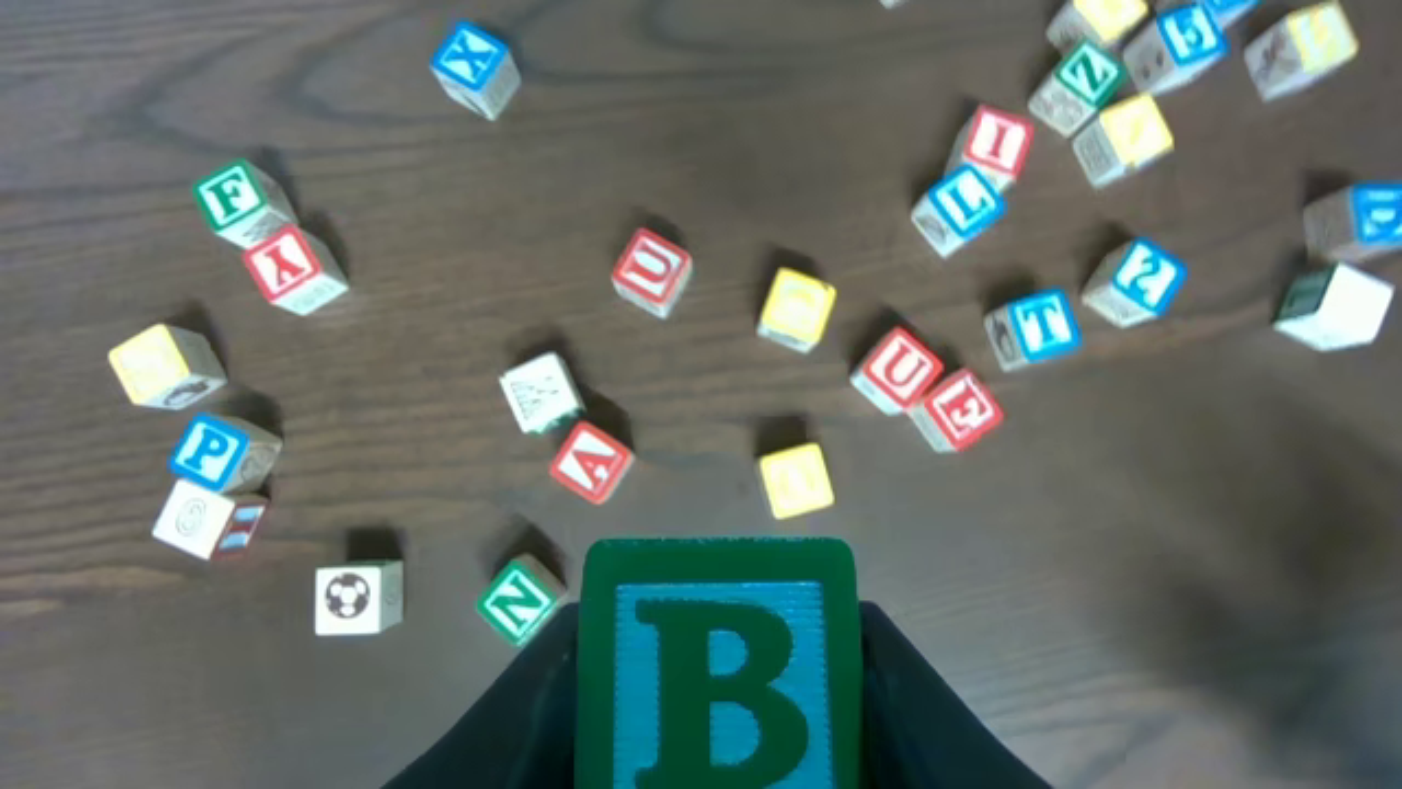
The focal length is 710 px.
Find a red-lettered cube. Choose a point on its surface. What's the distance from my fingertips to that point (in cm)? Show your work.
Where the fingertips would meet: at (700, 647), depth ≈ 9.5 cm
Red-lettered cube: at (899, 371), depth ≈ 34.4 cm
Forward = object depth − fingertip depth = 34.4 − 9.5 = 24.9 cm
Right of the fingertips ≈ 9.4 cm
Down from the fingertips ≈ -4.5 cm
Straight-line distance = √(forward² + right² + down²) = √(24.9² + 9.4² + (-4.5)²) = 27.0 cm
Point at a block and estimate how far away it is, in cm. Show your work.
Location: (167, 369)
Edge pixels: (146, 329), (187, 404)
Size in the image = √((187 − 146)² + (404 − 329)²) = 85 px
Actual size ≈ 4.0 cm
Depth = focal length × actual size / size in the image = 710 × 4.0 / 85 = 33.4 cm
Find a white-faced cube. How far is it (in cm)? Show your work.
Location: (358, 601)
Edge pixels: (358, 564), (358, 634)
Size in the image = 634 − 564 = 70 px
Actual size ≈ 3.2 cm
Depth = focal length × actual size / size in the image = 710 × 3.2 / 70 = 32.5 cm
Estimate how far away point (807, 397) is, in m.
0.373
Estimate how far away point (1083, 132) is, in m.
0.375
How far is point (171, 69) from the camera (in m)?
0.390
